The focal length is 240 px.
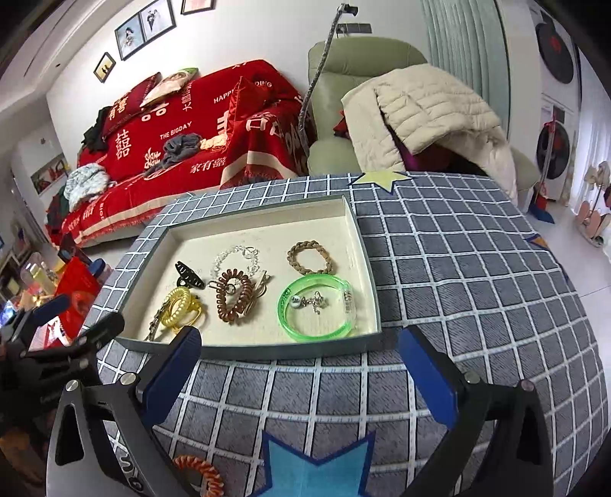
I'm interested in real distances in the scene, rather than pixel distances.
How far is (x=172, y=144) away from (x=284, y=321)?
4.844 feet

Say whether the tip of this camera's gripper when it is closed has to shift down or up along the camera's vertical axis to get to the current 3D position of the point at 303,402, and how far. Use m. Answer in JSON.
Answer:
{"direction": "down", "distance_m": 0.077}

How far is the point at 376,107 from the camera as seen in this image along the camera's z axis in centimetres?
55.9

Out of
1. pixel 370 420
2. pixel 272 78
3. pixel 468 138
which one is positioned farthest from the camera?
pixel 272 78

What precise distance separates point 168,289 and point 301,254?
18.8cm

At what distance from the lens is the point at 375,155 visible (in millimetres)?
581

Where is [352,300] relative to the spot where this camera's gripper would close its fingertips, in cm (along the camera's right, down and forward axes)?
(4.8, 0.0, 8.3)

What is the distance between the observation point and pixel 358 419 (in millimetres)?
147

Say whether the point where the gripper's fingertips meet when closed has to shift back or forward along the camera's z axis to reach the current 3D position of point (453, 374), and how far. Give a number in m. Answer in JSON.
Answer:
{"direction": "back", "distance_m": 0.066}

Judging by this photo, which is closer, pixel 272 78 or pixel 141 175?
pixel 272 78

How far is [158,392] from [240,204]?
0.393m

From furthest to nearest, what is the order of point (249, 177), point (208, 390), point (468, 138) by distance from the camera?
point (249, 177) → point (468, 138) → point (208, 390)

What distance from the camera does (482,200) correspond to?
0.314 m

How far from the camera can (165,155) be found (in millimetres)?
1318

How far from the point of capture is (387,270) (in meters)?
0.248

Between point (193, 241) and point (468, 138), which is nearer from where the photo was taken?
point (193, 241)

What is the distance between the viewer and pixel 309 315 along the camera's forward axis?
224mm

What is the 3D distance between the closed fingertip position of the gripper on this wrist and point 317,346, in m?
0.052

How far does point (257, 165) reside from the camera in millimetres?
884

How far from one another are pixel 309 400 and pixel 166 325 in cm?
17.6

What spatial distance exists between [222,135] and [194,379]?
146.8 cm

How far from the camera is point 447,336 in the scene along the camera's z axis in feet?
0.584

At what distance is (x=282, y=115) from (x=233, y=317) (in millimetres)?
1016

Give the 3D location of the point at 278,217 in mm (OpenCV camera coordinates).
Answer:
(-30, -64, 338)

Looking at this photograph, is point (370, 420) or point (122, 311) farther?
point (122, 311)

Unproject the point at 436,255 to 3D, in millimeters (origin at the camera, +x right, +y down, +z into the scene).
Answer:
(165, -7, 248)

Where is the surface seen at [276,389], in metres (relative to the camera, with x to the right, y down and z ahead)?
(-0.019, 0.108, 0.176)
